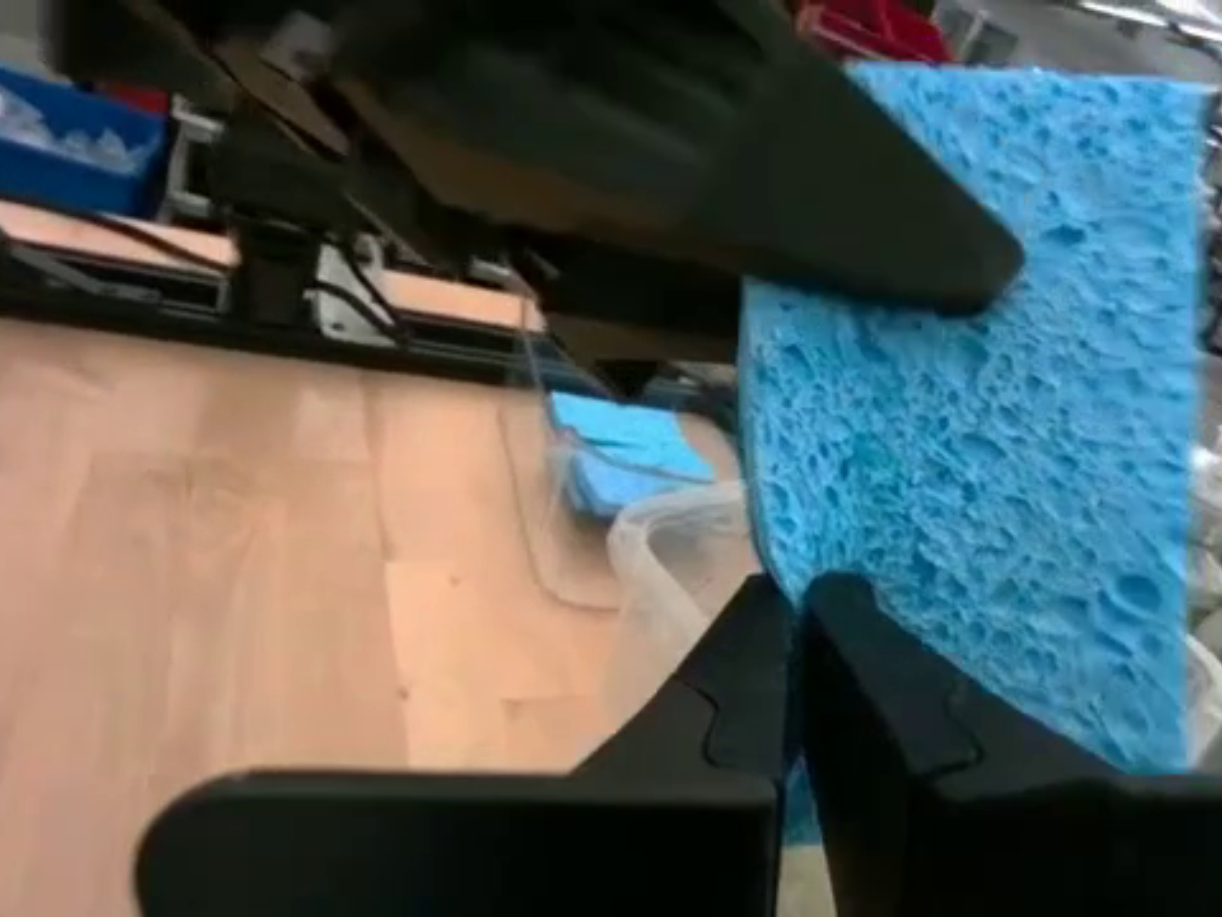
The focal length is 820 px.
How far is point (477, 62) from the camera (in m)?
0.099
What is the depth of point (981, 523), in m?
0.103
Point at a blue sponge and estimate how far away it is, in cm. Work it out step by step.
Pixel: (966, 444)
Endpoints: (742, 409), (1193, 423)
Size in the image = √((1193 − 742)² + (423 − 409)²) = 451 px
Physical size ≈ 5.6 cm
Depth = focal length × physical size / size in the image = 820 × 5.6 / 451 = 10.2 cm
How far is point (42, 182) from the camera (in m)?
1.735
